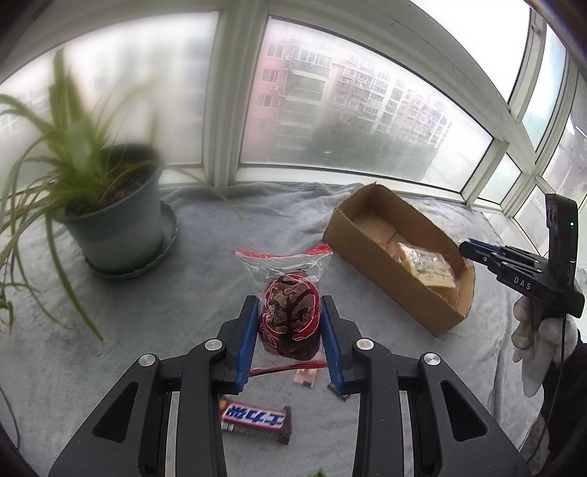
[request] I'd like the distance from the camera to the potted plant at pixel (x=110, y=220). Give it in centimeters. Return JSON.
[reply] {"result_cm": 15.7}
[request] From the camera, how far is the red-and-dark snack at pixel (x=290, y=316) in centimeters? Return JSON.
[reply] {"result_cm": 9.5}
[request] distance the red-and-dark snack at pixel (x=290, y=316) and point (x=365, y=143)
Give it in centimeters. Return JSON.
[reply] {"result_cm": 45.4}
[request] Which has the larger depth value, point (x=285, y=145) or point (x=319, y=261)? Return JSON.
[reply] {"result": "point (x=285, y=145)"}
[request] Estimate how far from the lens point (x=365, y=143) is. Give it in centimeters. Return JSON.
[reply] {"result_cm": 43.7}
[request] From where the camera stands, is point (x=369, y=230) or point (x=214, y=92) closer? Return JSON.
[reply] {"result": "point (x=214, y=92)"}
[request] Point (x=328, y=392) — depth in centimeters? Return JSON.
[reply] {"result_cm": 19.6}
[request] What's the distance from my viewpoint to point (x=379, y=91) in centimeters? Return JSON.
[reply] {"result_cm": 34.2}
